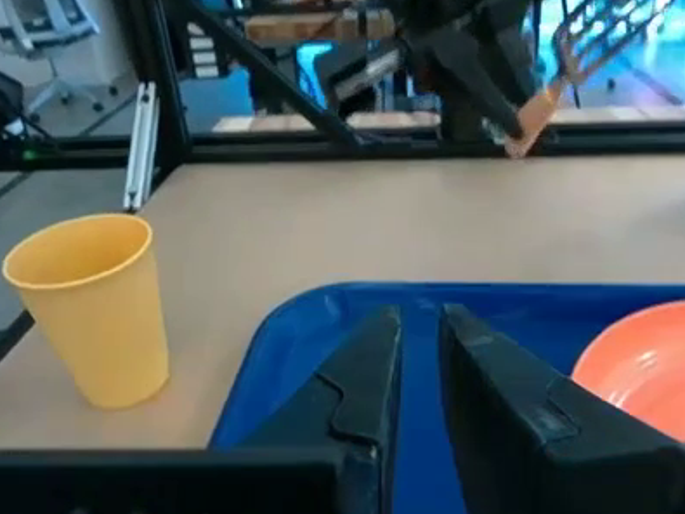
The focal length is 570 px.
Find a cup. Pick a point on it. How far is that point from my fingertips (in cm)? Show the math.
Where the fingertips would meet: at (433, 337), depth ≈ 10.9 cm
Cup: at (92, 296), depth ≈ 30.3 cm
Ahead = object depth − fingertip depth = 30.3 − 10.9 = 19.4 cm
Right of the fingertips ≈ -16.4 cm
Down from the fingertips ≈ 1.1 cm
Straight-line distance = √(ahead² + right² + down²) = √(19.4² + (-16.4)² + 1.1²) = 25.4 cm
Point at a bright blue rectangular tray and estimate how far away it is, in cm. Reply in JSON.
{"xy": [550, 316], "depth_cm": 40.8}
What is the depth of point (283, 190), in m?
0.625
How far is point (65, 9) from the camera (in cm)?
341.8
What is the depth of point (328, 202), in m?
0.594
